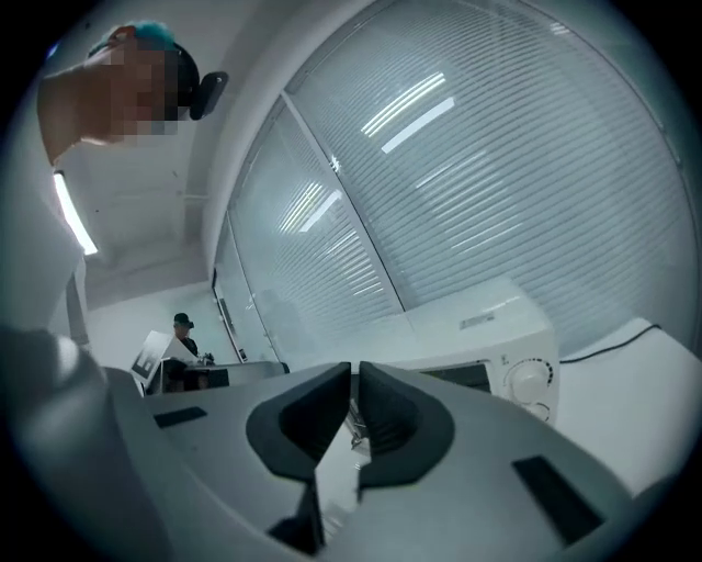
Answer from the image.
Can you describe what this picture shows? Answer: A fisheye view past a gripper's dark jaws shows a white machine with a knob, a slatted glass partition, a person with a blurred face leaning in at the upper left, and another person in a dark cap in the background.
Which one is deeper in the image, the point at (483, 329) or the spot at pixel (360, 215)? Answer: The spot at pixel (360, 215).
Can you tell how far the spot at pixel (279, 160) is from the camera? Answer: ~68.2 cm.
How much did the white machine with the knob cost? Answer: The photo doesn't show its price, so I can't tell.
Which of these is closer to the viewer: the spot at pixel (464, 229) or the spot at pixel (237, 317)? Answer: The spot at pixel (464, 229).
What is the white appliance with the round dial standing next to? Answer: It is standing next to a large glass partition with horizontal slats.
